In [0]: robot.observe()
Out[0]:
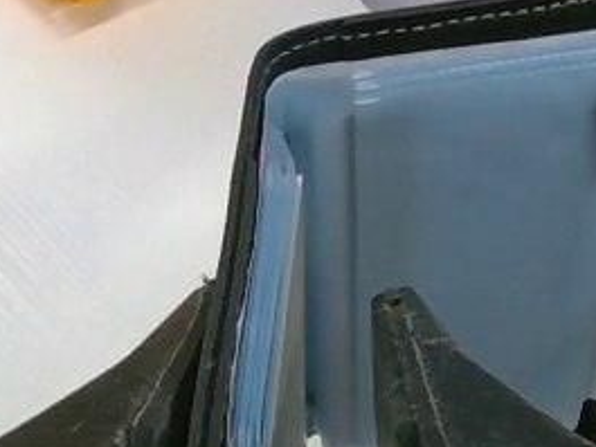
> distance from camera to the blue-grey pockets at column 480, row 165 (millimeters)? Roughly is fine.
160 millimetres
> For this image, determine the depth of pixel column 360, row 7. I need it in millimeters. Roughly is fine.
734 millimetres
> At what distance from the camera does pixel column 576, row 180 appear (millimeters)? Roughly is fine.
164 millimetres
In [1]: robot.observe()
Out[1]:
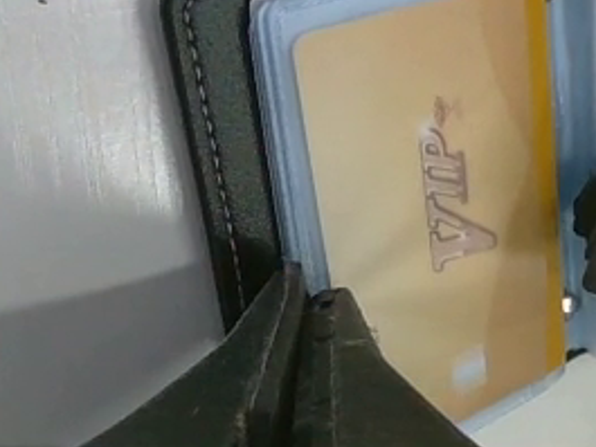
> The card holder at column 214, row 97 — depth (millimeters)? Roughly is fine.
139 millimetres
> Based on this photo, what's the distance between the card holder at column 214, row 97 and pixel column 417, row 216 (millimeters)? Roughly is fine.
44 millimetres
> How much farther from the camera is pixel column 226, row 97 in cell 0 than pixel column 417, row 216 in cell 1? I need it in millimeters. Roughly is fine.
381 millimetres
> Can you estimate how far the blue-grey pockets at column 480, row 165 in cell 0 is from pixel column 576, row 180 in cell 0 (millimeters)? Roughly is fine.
20 millimetres
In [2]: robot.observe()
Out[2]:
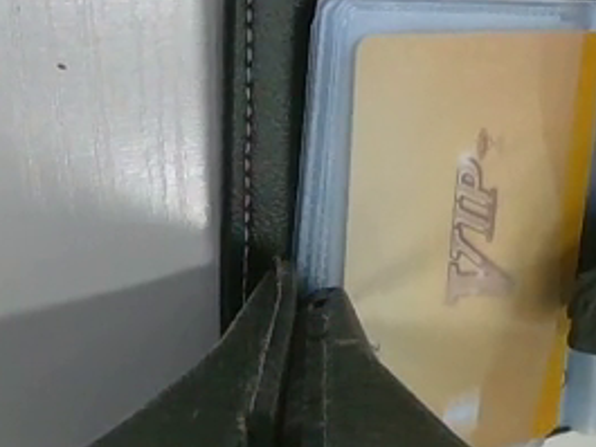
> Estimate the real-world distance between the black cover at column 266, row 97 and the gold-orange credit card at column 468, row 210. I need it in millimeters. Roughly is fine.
44 millimetres
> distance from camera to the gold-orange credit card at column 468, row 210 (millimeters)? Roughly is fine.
159 millimetres
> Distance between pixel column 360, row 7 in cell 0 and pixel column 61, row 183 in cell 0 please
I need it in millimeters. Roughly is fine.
390 millimetres
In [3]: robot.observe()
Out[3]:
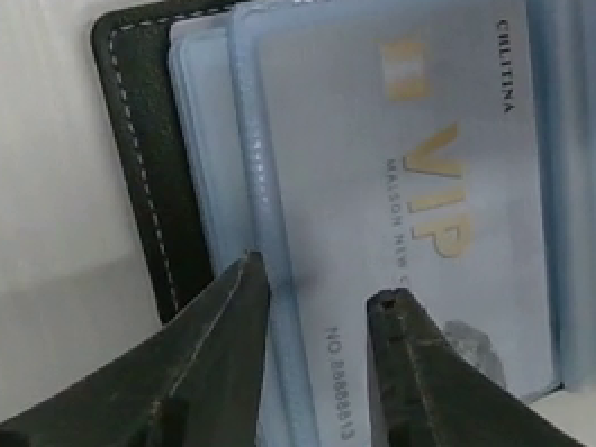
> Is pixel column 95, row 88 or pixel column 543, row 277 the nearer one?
pixel column 95, row 88
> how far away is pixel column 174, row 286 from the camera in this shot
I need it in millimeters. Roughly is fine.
166 millimetres
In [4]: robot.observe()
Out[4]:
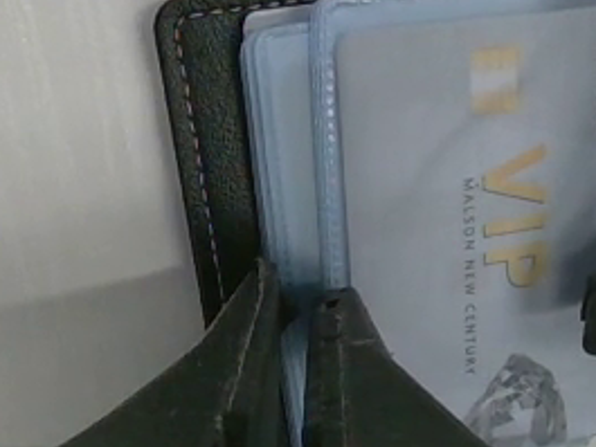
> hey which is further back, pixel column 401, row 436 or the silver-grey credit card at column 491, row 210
the silver-grey credit card at column 491, row 210
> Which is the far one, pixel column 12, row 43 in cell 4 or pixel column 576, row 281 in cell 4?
pixel column 576, row 281 in cell 4
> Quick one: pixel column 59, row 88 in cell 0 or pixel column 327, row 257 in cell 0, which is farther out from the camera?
pixel column 59, row 88 in cell 0
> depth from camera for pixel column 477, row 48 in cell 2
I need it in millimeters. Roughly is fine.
151 millimetres
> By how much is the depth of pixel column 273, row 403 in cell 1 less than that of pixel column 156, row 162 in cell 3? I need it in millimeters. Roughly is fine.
68 millimetres
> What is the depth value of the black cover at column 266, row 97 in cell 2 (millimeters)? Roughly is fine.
141 millimetres
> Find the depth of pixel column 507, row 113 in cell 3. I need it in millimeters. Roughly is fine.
173 millimetres
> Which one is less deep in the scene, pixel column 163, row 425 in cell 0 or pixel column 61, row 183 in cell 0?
pixel column 163, row 425 in cell 0
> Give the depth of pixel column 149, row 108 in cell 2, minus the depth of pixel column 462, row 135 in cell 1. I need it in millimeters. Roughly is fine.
-23 millimetres
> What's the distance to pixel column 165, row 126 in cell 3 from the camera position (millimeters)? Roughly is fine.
158 millimetres
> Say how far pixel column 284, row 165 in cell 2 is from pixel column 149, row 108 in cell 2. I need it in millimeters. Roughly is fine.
24 millimetres
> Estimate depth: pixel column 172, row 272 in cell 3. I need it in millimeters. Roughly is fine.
166 millimetres
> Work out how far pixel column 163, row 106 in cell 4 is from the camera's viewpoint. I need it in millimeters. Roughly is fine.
143 millimetres
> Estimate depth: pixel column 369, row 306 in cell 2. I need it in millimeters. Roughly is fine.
154 millimetres
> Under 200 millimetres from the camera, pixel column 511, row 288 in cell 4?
yes
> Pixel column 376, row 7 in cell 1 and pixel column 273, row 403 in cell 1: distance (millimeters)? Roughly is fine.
78 millimetres
